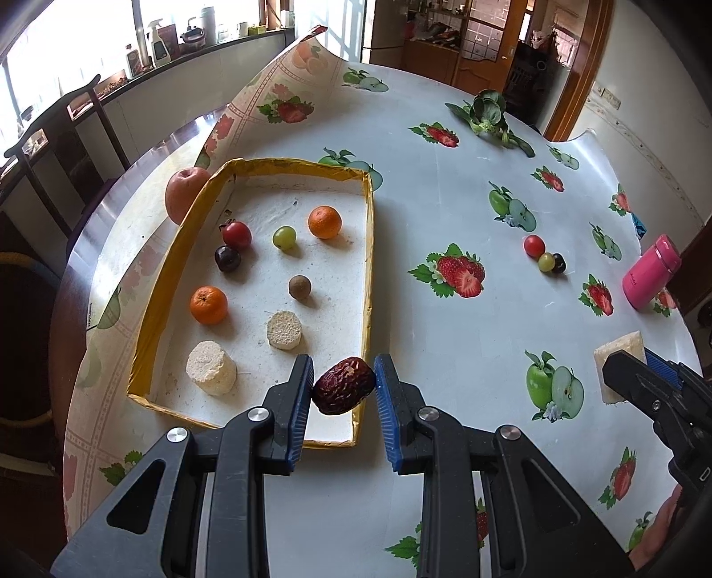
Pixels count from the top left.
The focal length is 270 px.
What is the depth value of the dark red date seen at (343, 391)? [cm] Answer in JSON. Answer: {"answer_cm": 10.7}
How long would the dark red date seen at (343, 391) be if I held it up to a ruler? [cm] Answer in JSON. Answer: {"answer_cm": 2.9}
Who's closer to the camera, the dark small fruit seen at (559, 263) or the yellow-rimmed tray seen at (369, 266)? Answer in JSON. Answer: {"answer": "yellow-rimmed tray"}
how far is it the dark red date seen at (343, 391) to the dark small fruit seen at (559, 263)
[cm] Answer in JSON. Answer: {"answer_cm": 35.0}
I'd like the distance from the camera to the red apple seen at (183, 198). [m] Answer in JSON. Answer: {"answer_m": 0.262}
